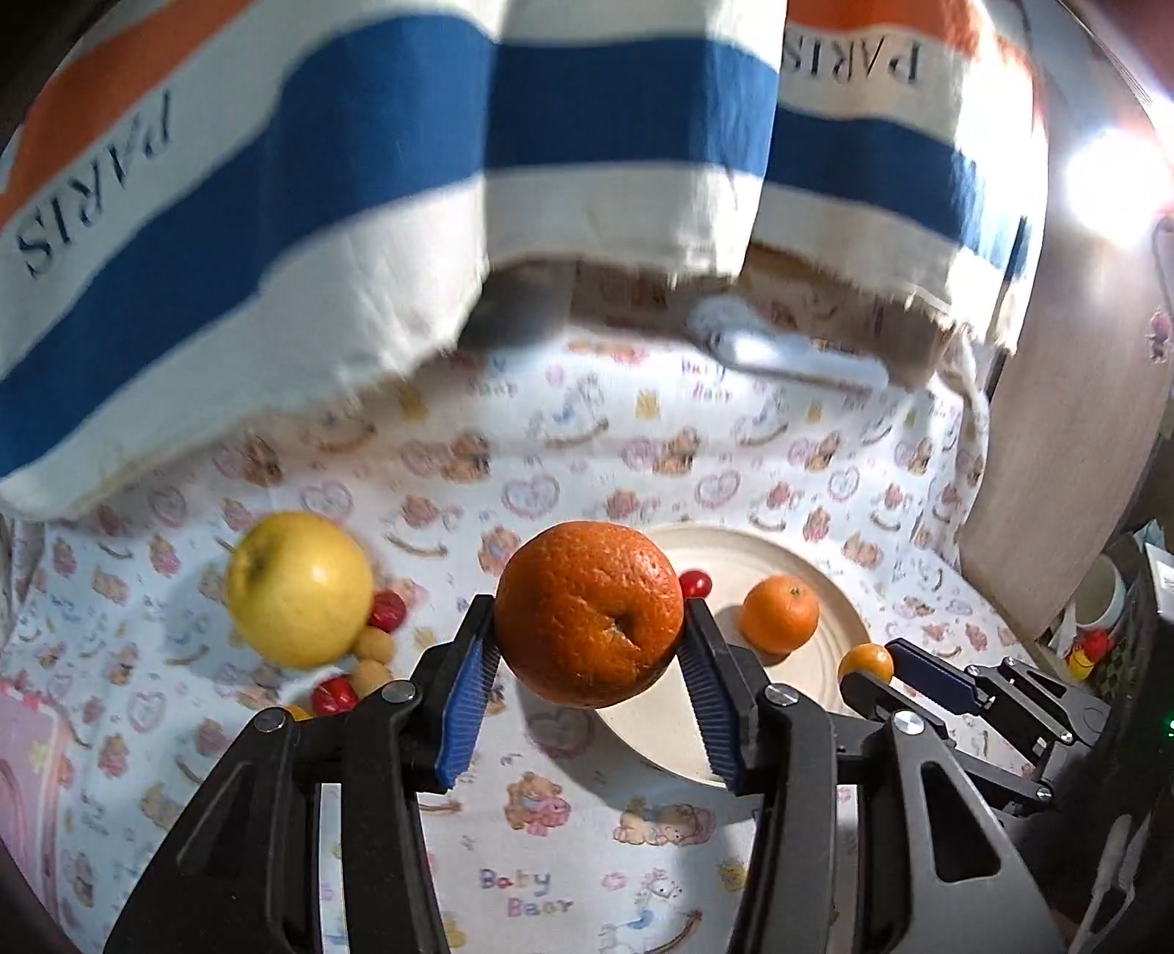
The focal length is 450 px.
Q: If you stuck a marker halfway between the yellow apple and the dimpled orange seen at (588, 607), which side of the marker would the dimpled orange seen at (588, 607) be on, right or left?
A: right
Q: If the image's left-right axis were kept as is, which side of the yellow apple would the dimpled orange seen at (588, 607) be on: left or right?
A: right
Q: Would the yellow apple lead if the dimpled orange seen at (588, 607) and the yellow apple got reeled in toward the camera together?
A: no
